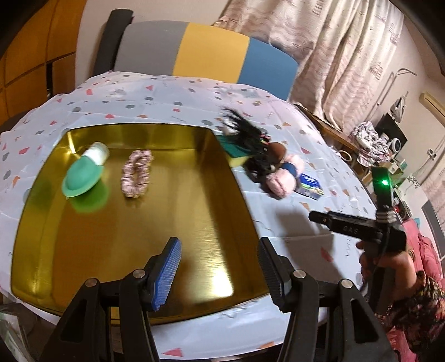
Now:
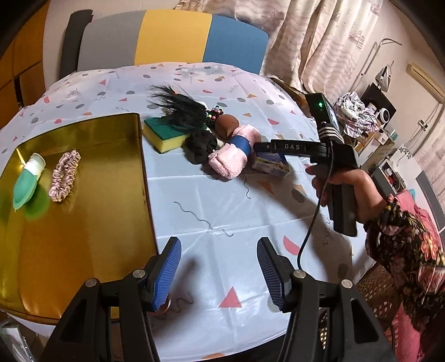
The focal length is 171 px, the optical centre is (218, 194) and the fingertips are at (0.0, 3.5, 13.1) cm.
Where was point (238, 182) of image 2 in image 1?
[286, 201]
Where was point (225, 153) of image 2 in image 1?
[282, 177]
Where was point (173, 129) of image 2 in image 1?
[238, 149]
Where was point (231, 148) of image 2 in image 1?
[285, 173]
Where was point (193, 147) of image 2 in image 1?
[258, 168]
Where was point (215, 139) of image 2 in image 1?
[271, 163]
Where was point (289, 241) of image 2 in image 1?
[325, 252]
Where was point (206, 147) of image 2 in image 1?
[267, 170]
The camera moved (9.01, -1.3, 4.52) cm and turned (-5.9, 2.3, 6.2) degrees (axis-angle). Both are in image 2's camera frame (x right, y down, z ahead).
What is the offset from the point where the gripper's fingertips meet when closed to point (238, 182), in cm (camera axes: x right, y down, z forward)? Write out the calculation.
In image 1: (286, 201)
Lens distortion: too large to triangulate
Depth by eye: about 27.8 cm
Right of the camera = (x - centre x) * depth / focal length = (238 - 218) * 27.8 / 171 = 3.3 cm
Down from the camera = (y - centre y) * depth / focal length = (182 - 194) * 27.8 / 171 = -2.0 cm
From the fingertips = (right, down, depth) - fingertips = (3.3, -2.0, 27.8) - (0.0, 3.5, 13.1) = (3.3, -5.5, 14.7) cm
Would closing now pinch that exact spot? no
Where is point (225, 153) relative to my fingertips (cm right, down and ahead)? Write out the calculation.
In image 1: (282, 177)
Lens distortion: too large to triangulate
Depth by eye: about 25.6 cm
Right of the camera = (x - centre x) * depth / focal length = (225 - 218) * 25.6 / 171 = 1.0 cm
Down from the camera = (y - centre y) * depth / focal length = (153 - 194) * 25.6 / 171 = -6.1 cm
From the fingertips = (right, down, depth) - fingertips = (1.0, -6.1, 25.6) - (0.0, 3.5, 13.1) = (1.0, -9.6, 12.5) cm
Would closing now pinch that exact spot? no
